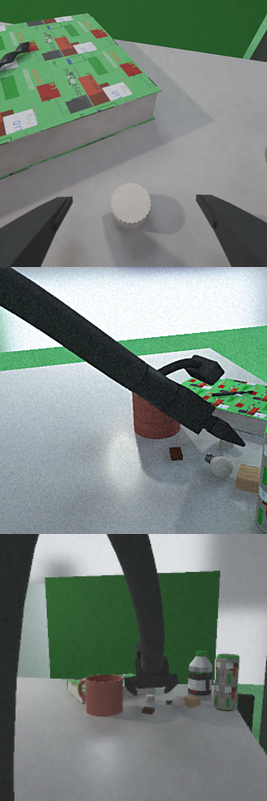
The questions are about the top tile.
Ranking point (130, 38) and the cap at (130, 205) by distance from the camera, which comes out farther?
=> point (130, 38)
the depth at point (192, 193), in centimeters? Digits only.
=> 13.8
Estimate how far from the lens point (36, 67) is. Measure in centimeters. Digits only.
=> 16.1
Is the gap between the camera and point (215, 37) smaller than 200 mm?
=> No
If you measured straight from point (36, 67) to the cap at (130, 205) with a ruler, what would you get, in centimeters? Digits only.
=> 13.4
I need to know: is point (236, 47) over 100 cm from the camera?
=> No
